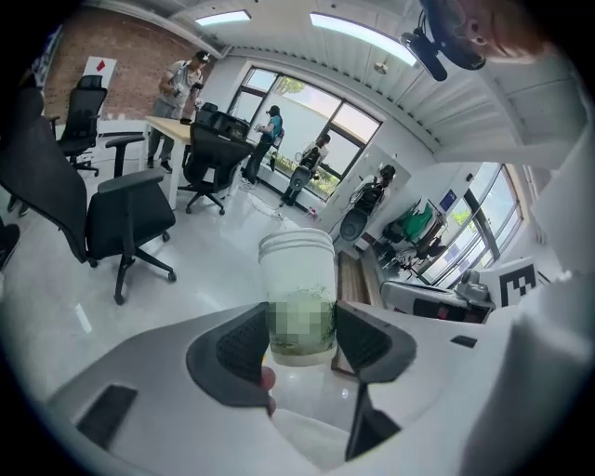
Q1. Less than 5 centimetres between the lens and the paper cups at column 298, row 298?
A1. No.

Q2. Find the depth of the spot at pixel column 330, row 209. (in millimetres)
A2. The estimated depth of the spot at pixel column 330, row 209 from the camera is 2574 millimetres.

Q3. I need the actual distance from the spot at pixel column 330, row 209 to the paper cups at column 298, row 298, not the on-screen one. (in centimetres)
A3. From the spot at pixel column 330, row 209 to the paper cups at column 298, row 298 it is 261 centimetres.

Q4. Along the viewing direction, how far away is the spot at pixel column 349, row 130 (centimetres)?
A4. From where the picture was taken, the spot at pixel column 349, row 130 is about 250 centimetres away.

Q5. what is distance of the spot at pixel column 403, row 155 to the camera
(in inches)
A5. The estimated depth of the spot at pixel column 403, row 155 from the camera is 85 inches.

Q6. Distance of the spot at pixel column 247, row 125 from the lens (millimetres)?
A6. The distance from the camera to the spot at pixel column 247, row 125 is 864 millimetres.

